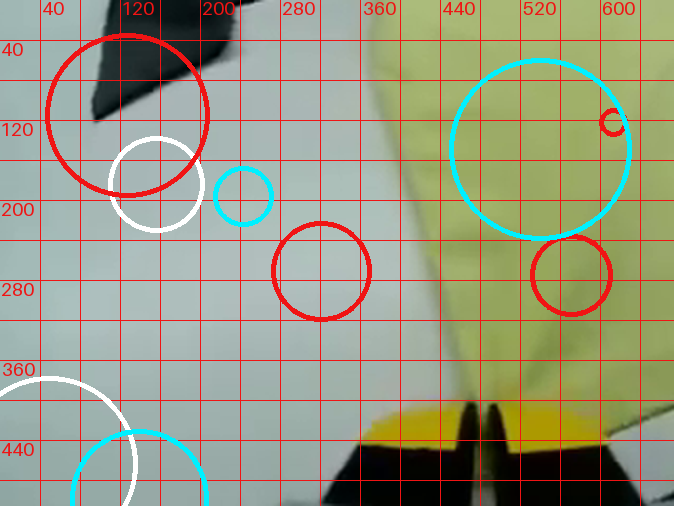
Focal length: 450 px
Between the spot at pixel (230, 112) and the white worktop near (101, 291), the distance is 9.6 cm.
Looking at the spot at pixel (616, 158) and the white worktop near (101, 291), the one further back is the white worktop near (101, 291).
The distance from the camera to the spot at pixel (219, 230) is 16.8 cm.
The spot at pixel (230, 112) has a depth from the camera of 19.1 cm.
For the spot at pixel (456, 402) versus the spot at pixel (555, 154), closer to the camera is the spot at pixel (456, 402).
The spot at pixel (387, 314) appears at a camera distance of 14.3 cm.
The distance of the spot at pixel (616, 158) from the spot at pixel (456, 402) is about 11.2 cm.
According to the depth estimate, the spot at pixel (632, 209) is 13.7 cm from the camera.
